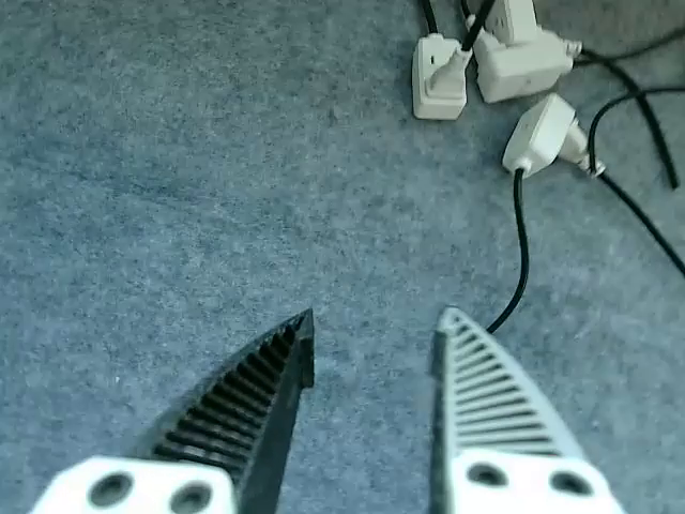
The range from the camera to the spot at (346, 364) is 27 centimetres.
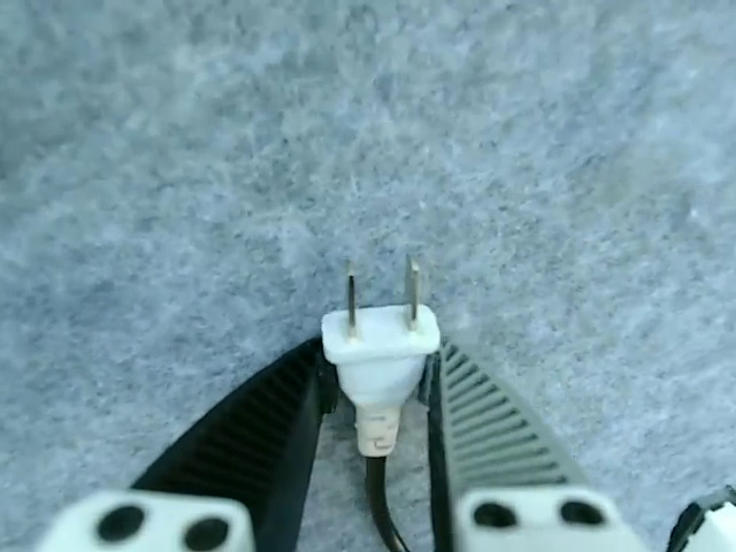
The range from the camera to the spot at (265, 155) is 9 centimetres.
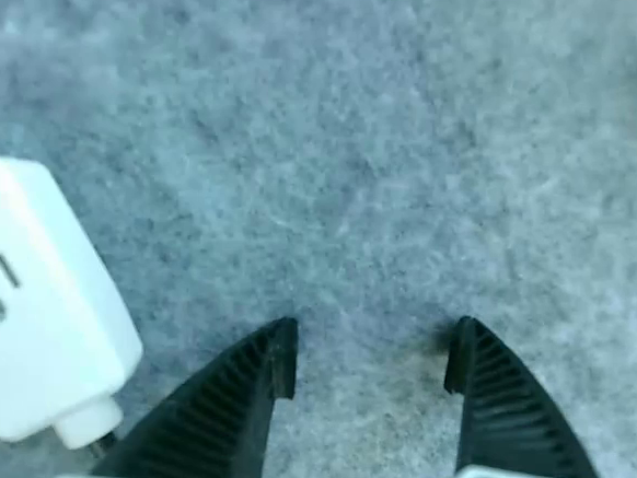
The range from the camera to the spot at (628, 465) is 12 centimetres.
